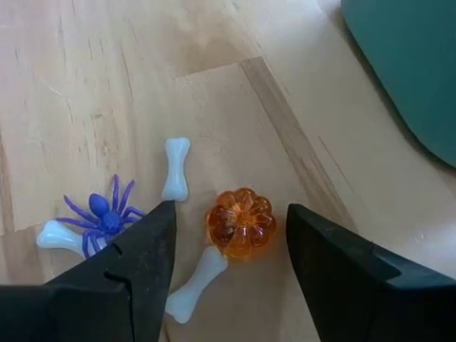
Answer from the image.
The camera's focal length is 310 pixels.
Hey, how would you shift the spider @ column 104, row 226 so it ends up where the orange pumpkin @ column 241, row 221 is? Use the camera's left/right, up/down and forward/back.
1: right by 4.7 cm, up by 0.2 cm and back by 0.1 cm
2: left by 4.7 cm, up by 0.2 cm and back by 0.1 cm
1

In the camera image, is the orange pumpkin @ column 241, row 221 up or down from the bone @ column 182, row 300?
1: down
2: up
2

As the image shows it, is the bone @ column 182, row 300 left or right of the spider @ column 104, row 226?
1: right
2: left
1

